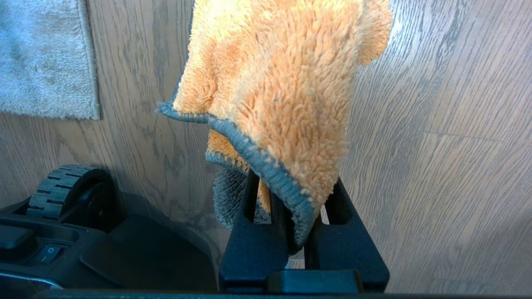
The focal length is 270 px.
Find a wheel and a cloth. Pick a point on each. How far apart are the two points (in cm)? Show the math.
Wheel: pixel (69, 181), depth ≈ 40.9 cm
Cloth: pixel (47, 57), depth ≈ 40.0 cm
Gap across the image ≈ 18.9 cm
Depth gap = 40.9 - 40.0 = 0.9 cm
Straight-line distance = sqrt(gap across the image^2 + depth gap^2) = sqrt(18.9^2 + 0.9^2) = 18.9 cm
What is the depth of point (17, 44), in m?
0.396
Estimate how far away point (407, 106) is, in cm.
41.4
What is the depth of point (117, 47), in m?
0.409
